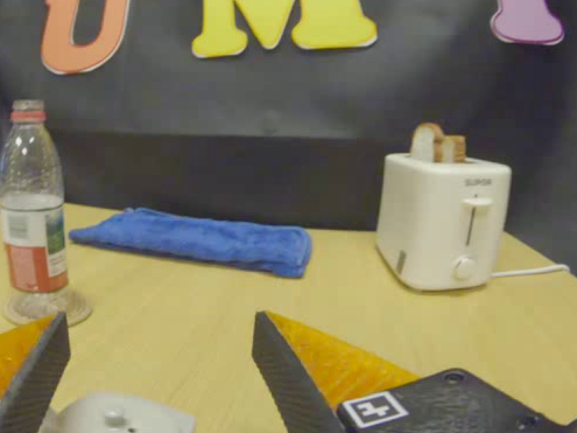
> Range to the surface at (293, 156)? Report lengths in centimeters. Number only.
62.6
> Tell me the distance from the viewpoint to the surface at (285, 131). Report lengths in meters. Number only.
0.616
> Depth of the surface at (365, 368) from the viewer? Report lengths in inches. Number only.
4.4
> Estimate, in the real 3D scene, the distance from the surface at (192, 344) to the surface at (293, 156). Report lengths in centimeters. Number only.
41.8
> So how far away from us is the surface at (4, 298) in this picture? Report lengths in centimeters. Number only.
29.4
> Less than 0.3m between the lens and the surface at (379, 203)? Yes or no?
No.
